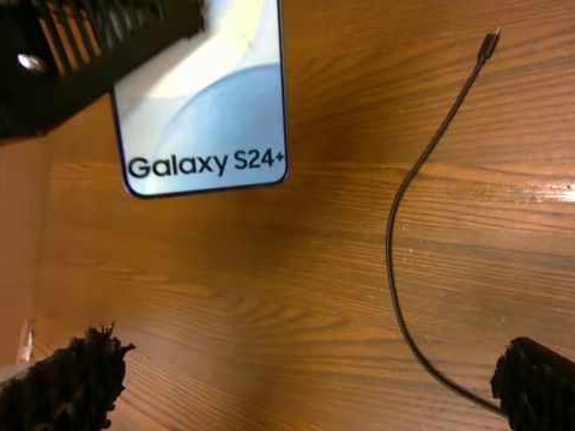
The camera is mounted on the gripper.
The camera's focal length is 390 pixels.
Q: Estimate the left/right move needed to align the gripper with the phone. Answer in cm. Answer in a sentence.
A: The side offset from the fingertips to the phone works out to 5.4 cm to the left.
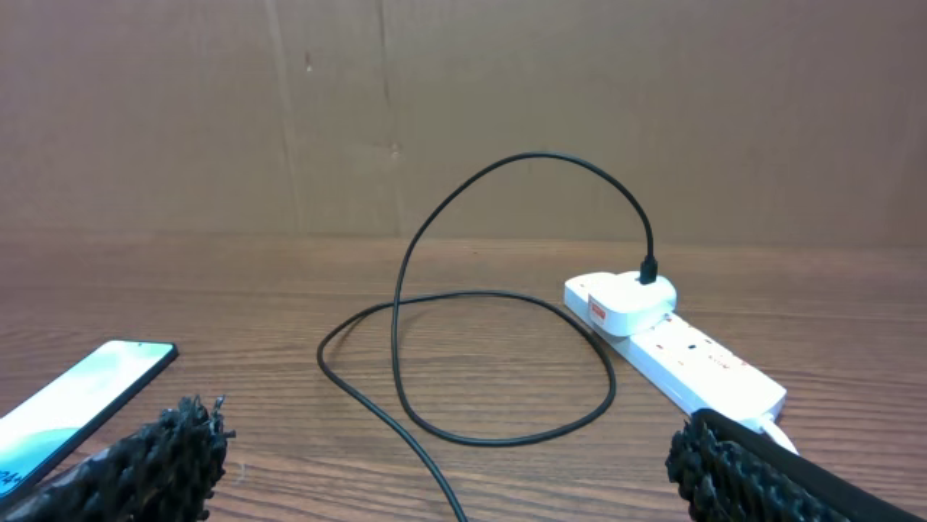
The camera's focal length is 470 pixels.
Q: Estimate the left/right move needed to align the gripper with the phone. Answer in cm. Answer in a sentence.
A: The side offset from the fingertips to the phone works out to 29.9 cm to the left.
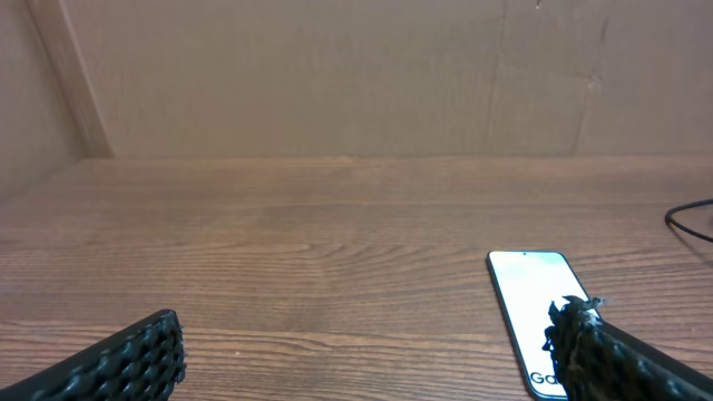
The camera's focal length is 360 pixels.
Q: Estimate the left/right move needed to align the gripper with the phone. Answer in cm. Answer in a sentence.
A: The side offset from the fingertips to the phone works out to 16.7 cm to the right.
